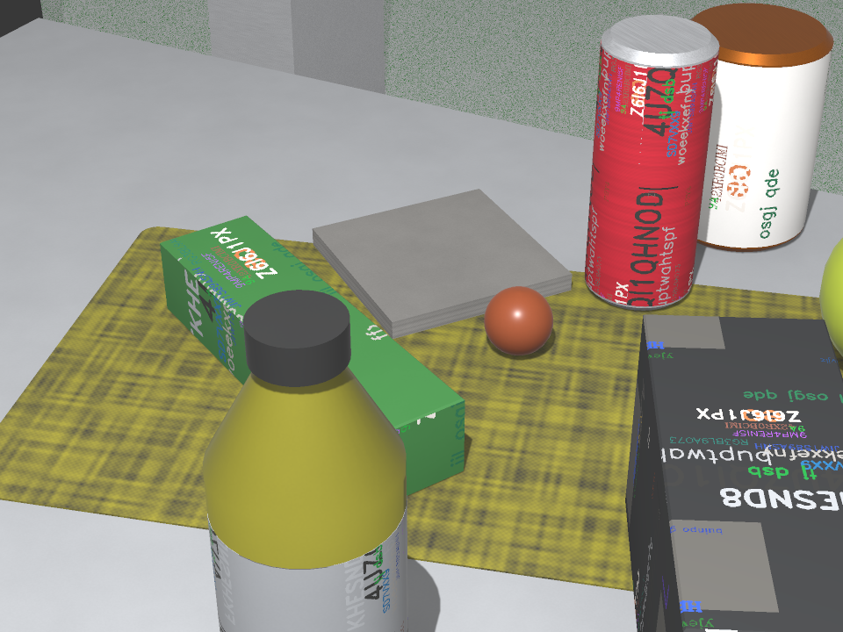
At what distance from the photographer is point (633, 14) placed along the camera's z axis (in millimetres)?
3070

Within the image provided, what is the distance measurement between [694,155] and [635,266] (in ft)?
0.20

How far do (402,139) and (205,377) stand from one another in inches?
10.17

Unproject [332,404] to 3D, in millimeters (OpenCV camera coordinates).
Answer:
(-25, 25, 419)

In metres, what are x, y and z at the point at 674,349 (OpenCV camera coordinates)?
(0.091, 0.012, 0.531)

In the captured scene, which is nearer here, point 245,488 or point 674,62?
point 245,488

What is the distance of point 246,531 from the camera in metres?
0.42

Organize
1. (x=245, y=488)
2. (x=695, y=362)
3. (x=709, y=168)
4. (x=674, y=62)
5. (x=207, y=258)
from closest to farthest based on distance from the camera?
1. (x=245, y=488)
2. (x=695, y=362)
3. (x=674, y=62)
4. (x=207, y=258)
5. (x=709, y=168)

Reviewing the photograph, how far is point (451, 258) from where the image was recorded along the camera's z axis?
0.74m

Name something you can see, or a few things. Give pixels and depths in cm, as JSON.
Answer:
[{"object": "can", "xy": [762, 124], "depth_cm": 72.3}, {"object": "tile", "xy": [436, 261], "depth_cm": 74.1}]

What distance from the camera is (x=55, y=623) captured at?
546 mm

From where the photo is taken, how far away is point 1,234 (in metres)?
0.78

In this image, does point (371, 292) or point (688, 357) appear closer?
point (688, 357)

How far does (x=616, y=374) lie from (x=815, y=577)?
0.25 m

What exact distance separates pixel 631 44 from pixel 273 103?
0.32 meters

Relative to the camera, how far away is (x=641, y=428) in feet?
1.79

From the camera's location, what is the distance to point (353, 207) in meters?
0.81

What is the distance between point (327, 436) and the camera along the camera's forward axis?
41.8 cm
